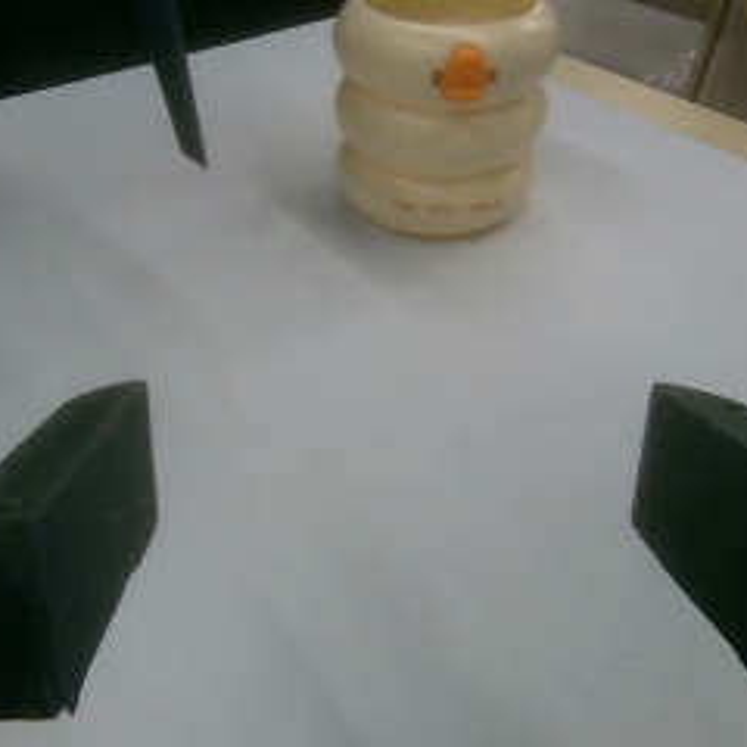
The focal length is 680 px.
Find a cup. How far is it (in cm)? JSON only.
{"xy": [443, 126], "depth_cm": 29.7}
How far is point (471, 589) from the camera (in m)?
0.207
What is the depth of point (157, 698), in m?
0.185
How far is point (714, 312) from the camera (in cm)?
29.8
